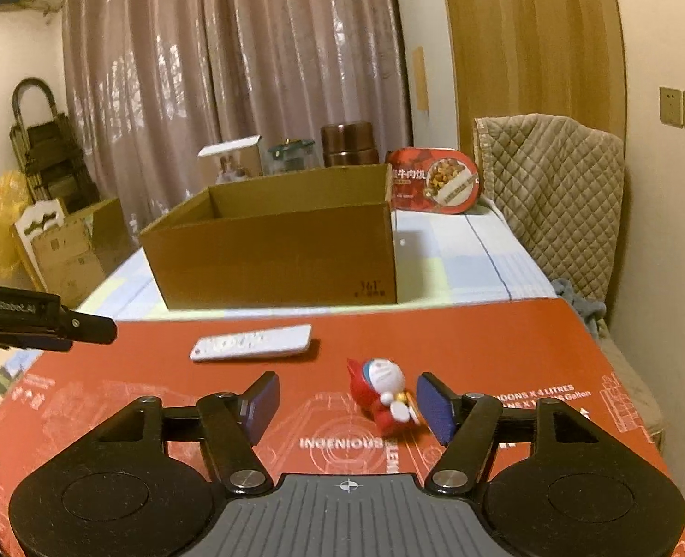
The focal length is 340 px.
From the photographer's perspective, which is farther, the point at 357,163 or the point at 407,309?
the point at 357,163

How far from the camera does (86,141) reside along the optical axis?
1.53 meters

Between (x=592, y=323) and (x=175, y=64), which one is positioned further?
(x=175, y=64)

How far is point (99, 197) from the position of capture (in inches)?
66.98

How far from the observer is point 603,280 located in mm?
734

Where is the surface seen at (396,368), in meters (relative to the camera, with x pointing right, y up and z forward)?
(0.044, -0.072, 0.270)

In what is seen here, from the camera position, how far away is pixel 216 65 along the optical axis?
1.28 metres

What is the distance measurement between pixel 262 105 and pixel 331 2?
23.15 inches

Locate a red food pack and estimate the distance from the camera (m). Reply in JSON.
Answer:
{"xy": [435, 179], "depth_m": 0.651}

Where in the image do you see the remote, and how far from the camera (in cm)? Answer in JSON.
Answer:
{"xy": [252, 342], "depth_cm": 36.1}

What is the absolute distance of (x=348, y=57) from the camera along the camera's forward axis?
129.4cm

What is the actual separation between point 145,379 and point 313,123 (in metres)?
1.39

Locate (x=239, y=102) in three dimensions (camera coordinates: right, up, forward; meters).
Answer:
(-0.480, 0.825, 1.418)

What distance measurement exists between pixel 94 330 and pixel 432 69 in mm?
1002

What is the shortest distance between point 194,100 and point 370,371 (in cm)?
169.1

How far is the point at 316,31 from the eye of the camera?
126.6cm

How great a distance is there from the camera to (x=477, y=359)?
12.50 inches

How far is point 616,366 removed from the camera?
604 mm
